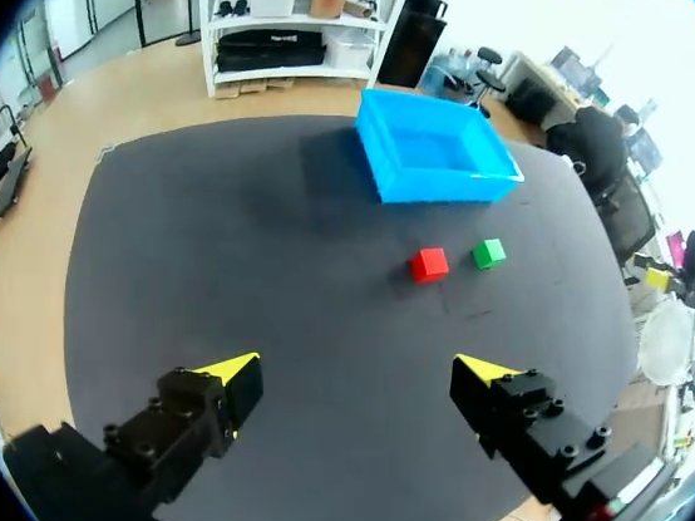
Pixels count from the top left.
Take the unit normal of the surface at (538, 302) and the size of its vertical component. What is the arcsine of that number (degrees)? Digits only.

90

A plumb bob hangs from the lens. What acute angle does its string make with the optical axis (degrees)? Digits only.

25

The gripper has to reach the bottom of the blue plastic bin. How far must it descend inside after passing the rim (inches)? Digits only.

2.7

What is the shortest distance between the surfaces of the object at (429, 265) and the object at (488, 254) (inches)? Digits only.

2.6

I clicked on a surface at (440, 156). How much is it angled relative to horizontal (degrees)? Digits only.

2

